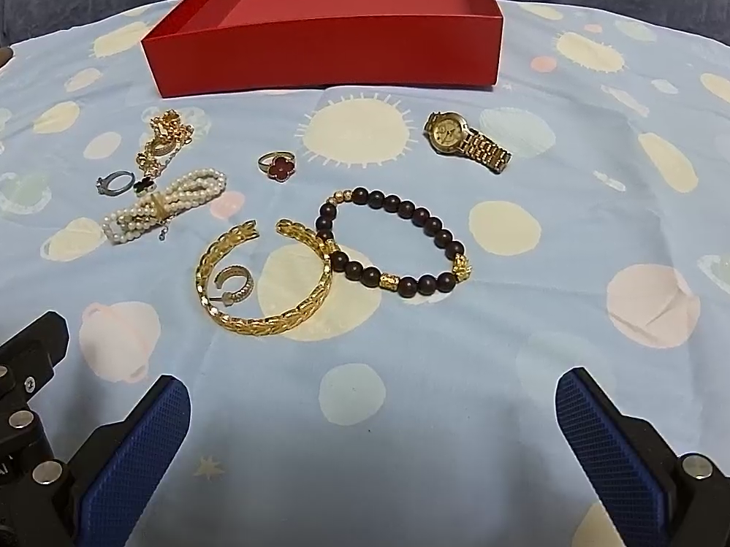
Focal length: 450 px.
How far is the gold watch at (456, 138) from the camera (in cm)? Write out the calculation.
True size ≈ 5.2 cm
Edge pixels: (425, 122), (508, 164)
Size in the image = √((508 - 425)² + (164 - 122)²) = 93 px
Depth = focal length × true size / size in the image = 450 × 5.2 / 93 = 25.2 cm
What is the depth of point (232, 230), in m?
0.207
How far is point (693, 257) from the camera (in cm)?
18.5
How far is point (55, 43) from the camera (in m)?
0.407
